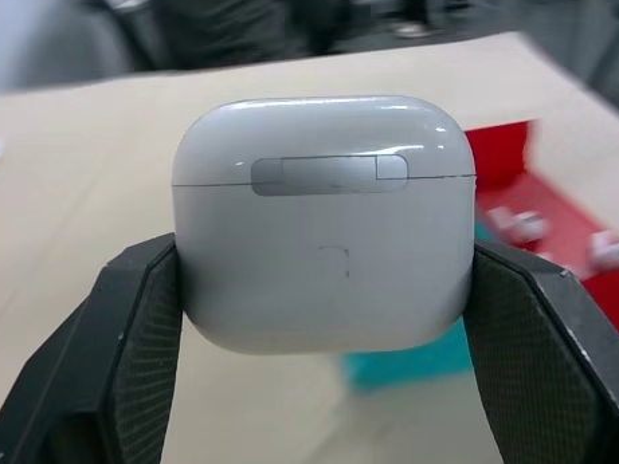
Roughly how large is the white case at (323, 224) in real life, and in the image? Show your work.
Real span ~ 5.2 cm
Edge pixels: (174, 230), (472, 219)
Apparent span = sqrt((472 - 174)**2 + (230 - 219)**2) = 298 px
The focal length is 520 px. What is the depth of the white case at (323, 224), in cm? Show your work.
Distance from the camera = focal length * real span / apparent span = 520 * 5.2 / 298 = 9.1 cm
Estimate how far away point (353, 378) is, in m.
0.21
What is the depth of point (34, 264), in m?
0.34
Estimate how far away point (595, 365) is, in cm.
6.1
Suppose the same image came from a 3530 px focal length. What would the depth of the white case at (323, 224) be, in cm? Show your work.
Distance from the camera = focal length * real span / apparent span = 3530 * 5.2 / 298 = 61.6 cm
